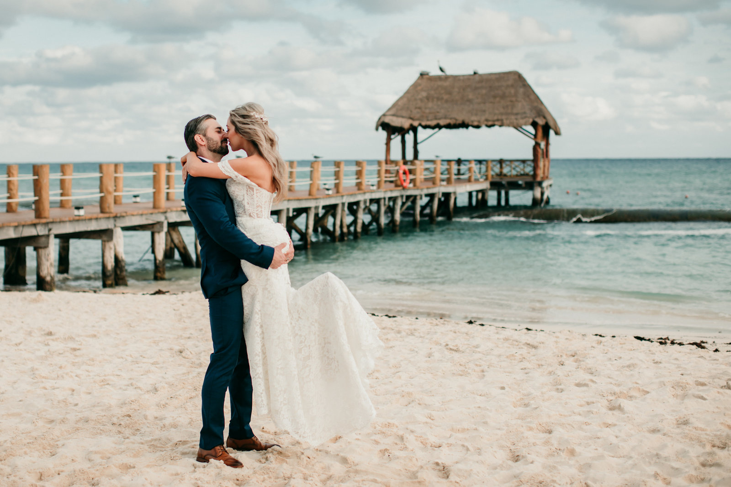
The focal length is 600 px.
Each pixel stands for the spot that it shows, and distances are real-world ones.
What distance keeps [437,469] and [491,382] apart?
1.79m

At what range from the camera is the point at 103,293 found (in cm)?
945

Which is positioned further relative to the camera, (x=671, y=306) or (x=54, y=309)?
(x=671, y=306)

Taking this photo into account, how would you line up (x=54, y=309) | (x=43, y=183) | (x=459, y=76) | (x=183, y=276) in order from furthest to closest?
(x=459, y=76), (x=183, y=276), (x=43, y=183), (x=54, y=309)

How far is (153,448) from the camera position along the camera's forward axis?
10.6 ft

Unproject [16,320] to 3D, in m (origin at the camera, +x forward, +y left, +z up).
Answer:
(6.57, 3.80, -0.84)

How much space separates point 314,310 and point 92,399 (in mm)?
2195

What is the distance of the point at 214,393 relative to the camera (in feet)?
9.33

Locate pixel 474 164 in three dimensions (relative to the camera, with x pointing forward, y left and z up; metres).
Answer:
(25.36, -4.56, 3.30)

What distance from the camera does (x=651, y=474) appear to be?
9.73 ft

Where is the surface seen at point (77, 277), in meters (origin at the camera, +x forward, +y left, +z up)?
(13.02, 6.21, -0.73)

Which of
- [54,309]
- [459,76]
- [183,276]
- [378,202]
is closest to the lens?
[54,309]

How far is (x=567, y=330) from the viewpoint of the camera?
296 inches

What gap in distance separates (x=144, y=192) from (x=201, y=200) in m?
6.35

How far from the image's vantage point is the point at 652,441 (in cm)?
338

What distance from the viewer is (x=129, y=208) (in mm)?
11648

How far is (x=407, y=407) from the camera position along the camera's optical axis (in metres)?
4.05

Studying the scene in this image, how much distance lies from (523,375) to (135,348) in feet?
11.6

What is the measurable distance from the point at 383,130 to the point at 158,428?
2284cm

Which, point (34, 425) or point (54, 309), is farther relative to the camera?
point (54, 309)

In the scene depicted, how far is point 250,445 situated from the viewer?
3.15 m

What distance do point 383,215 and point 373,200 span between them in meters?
1.10

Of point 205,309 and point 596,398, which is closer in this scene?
point 596,398
